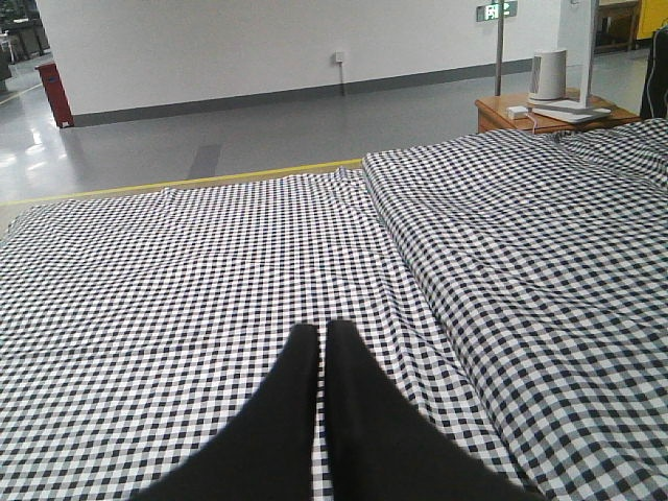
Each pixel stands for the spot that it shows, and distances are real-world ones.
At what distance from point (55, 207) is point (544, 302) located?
53.27 inches

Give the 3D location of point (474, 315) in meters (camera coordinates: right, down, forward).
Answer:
(0.215, 0.124, 0.730)

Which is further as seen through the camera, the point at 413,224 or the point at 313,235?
the point at 313,235

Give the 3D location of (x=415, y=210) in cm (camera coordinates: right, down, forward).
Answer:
(19.8, -3.6, 107.9)

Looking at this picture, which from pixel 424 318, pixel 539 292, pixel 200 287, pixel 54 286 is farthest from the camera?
pixel 54 286

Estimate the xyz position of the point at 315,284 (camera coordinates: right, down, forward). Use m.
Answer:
(-0.011, 0.107, 0.974)

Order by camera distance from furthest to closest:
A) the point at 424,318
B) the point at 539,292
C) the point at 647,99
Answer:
the point at 647,99, the point at 424,318, the point at 539,292

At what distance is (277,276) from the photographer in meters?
1.016

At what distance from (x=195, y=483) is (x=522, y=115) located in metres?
1.894

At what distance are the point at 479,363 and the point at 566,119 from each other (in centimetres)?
127.6

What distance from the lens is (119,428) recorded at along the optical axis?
0.700 m

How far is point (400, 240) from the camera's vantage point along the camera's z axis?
103.7 cm

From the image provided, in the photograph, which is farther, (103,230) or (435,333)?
(103,230)

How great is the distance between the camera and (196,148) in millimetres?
3654

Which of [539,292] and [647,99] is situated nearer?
[539,292]

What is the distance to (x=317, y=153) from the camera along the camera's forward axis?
3.268m

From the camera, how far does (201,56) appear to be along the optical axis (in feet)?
14.546

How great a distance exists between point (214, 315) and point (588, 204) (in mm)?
712

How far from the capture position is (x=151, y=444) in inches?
26.31

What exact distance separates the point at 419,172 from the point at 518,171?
0.227 meters

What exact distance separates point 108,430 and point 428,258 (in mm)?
561

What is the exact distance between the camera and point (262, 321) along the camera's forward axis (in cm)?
88.5

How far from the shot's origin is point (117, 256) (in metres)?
1.181
